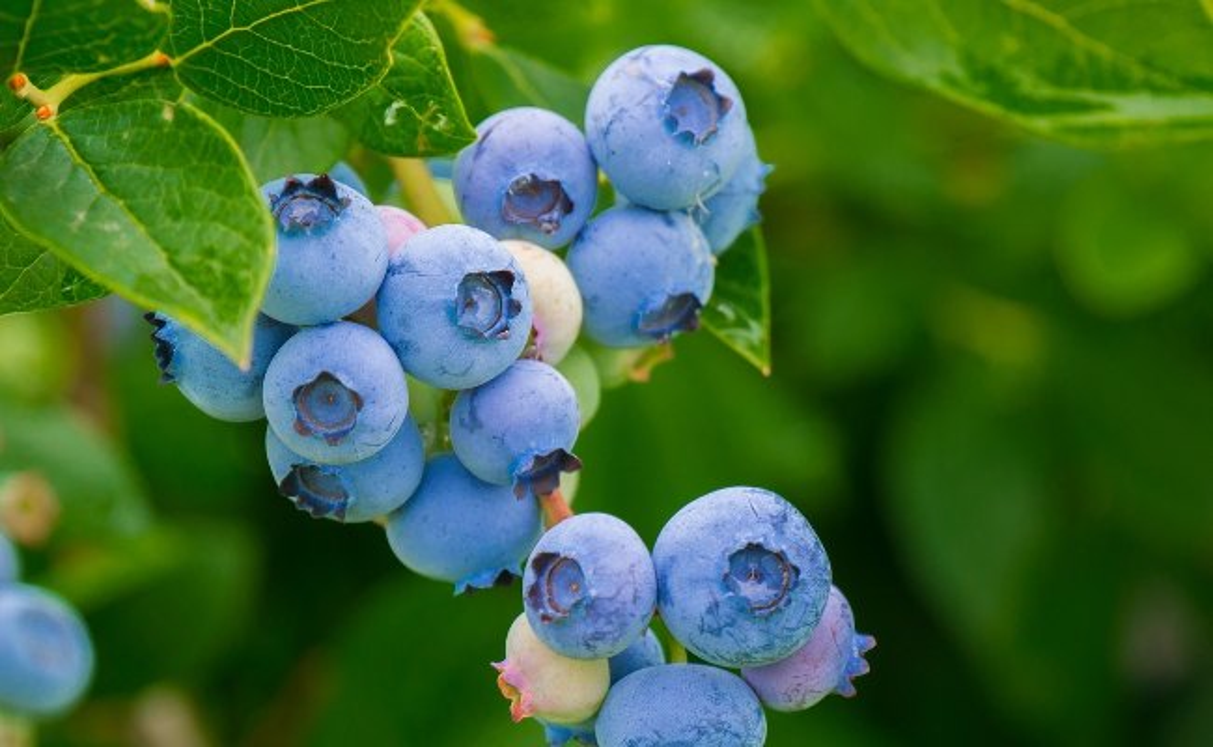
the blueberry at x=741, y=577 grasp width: 1.6 cm
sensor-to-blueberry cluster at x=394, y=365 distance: 21.9 cm
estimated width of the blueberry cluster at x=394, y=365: 4.0 cm
